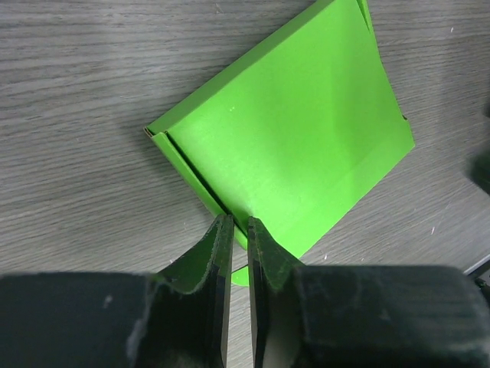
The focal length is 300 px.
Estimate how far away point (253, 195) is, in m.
0.148
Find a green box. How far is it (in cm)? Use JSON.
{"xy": [283, 141], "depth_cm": 14.8}
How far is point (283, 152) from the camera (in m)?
0.150
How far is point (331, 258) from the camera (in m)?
0.245
